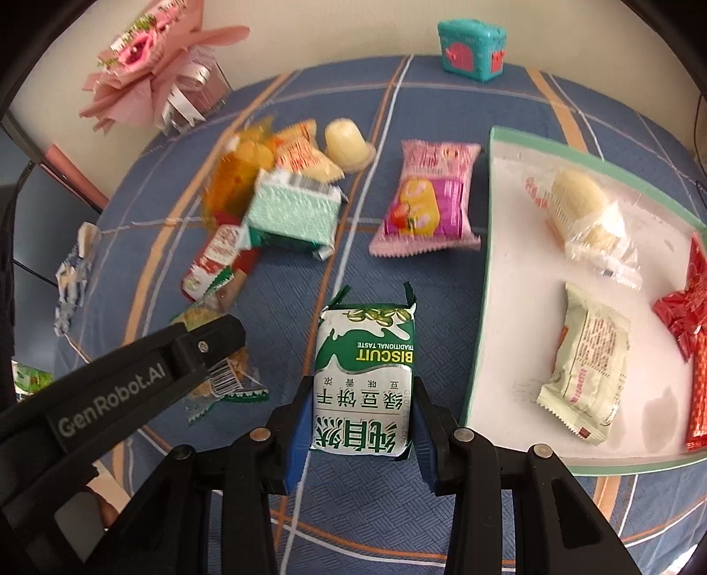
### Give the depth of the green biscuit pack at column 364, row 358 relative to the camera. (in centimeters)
10.4 cm

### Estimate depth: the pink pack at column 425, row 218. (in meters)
0.144 m

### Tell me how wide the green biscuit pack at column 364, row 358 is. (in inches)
1.5 in

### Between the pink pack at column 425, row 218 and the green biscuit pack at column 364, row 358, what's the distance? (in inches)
3.5 in

